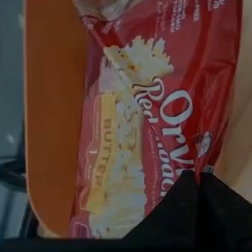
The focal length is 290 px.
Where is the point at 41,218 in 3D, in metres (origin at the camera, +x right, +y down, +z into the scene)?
(-0.080, 0.089, 0.288)

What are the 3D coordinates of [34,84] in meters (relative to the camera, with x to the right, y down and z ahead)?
(-0.083, -0.038, 0.284)

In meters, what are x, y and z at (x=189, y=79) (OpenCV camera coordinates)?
(0.026, -0.019, 0.113)

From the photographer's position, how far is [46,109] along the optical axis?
0.971 ft

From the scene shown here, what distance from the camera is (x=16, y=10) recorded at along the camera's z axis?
5.746ft

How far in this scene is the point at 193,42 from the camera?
0.114 metres

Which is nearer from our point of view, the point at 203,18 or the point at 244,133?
the point at 203,18

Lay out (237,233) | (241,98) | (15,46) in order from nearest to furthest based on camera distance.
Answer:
(237,233), (241,98), (15,46)

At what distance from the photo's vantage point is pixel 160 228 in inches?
2.46

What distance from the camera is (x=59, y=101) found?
0.998 feet

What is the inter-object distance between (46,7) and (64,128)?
0.382 feet

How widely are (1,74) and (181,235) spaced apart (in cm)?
200.4

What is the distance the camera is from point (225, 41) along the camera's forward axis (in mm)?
108

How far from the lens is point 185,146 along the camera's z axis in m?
0.111

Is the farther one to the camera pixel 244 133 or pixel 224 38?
pixel 244 133

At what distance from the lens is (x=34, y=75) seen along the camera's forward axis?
0.283 metres

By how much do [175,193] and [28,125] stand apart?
229mm

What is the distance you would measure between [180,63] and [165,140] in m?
0.033

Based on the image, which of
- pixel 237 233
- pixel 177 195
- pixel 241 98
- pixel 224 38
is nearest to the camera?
pixel 237 233

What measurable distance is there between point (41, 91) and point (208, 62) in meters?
0.212

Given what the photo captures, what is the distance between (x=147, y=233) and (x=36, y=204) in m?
0.254

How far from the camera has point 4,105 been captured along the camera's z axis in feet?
6.240

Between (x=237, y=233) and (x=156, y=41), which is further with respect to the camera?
(x=156, y=41)
